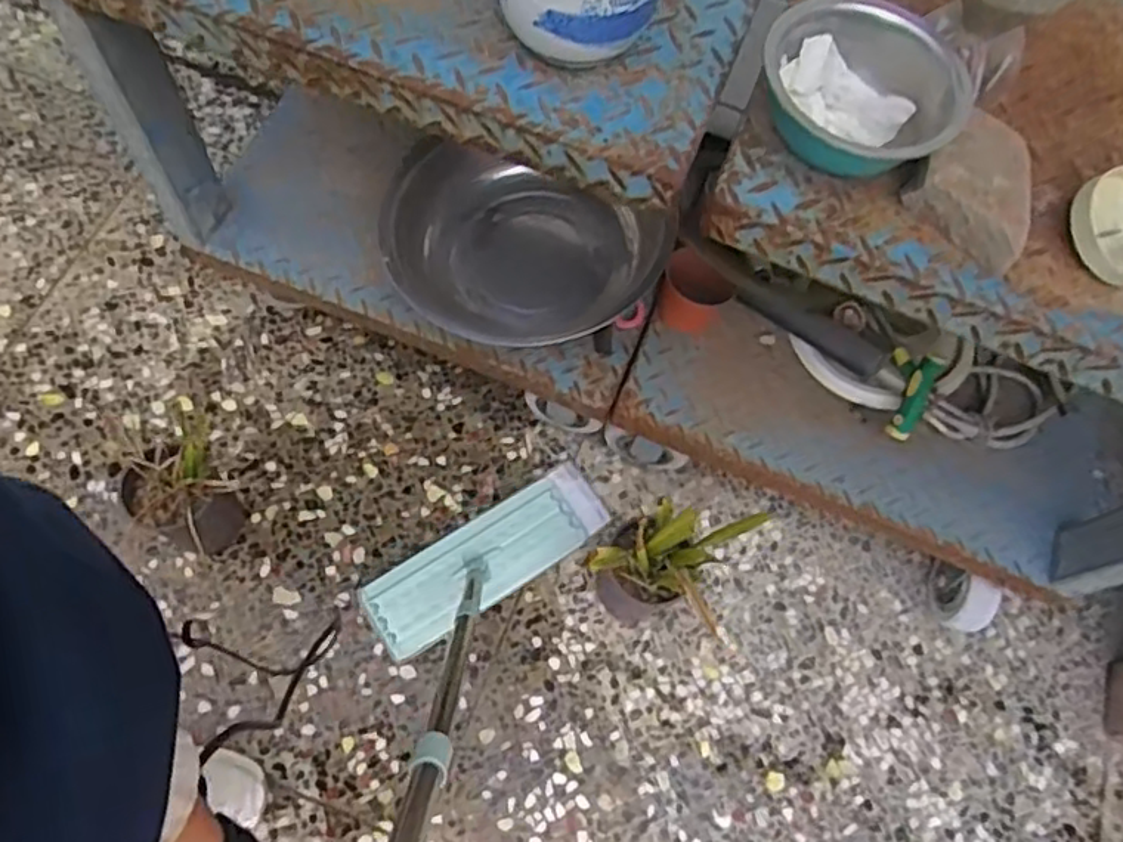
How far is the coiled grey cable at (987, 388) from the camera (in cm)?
115.3
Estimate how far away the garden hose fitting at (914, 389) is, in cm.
109.2
